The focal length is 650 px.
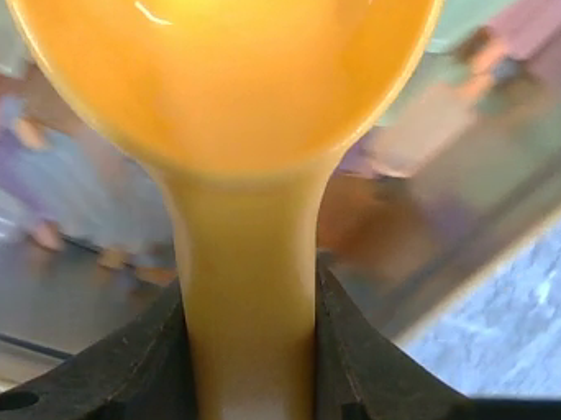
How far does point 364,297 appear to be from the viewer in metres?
0.161

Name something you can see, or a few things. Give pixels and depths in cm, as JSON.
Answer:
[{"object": "orange scoop", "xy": [220, 12], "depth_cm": 10.0}]

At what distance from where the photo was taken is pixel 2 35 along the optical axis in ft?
0.425

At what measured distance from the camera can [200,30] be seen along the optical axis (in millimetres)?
100

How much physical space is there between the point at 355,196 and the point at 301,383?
73 mm

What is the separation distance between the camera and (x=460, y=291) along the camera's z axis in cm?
14.1

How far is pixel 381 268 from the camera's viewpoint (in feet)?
0.537

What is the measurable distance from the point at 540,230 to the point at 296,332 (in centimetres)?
6.0

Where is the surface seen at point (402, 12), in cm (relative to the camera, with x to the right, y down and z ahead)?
(1.9, -3.0, 9.9)

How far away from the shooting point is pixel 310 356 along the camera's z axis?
113 mm

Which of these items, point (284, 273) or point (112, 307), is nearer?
point (284, 273)

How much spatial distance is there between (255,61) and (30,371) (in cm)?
9.2

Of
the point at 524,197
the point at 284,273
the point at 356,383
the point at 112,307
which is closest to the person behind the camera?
the point at 356,383

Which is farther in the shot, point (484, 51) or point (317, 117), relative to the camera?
point (484, 51)

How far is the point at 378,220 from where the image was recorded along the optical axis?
6.90 inches

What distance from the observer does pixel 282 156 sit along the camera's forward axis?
3.89 inches

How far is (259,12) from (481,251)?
0.075 metres

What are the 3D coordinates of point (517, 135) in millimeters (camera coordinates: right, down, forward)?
(57, -18, 155)
